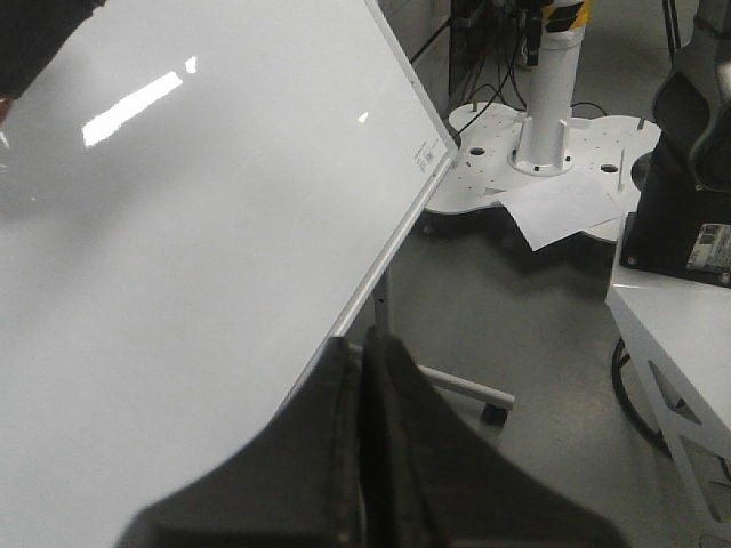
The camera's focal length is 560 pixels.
1. Does the gap between the lens and pixel (57, 500) exceed 0.3 m? Return a boolean.
True
2. Does the gap between the lens and pixel (379, 506) exceed 0.05 m? Return a boolean.
True
3. Does the gap between the lens and pixel (77, 274) exceed 0.7 m? Return a boolean.
False
4. Does the gap between the lens and pixel (538, 451) exceed 0.9 m? Return a boolean.
True
5. Does the gap between the lens and pixel (129, 457) exceed 0.6 m? Return a boolean.
False
6. Does the gap between the lens and pixel (174, 26) exceed 0.77 m? Return a boolean.
False
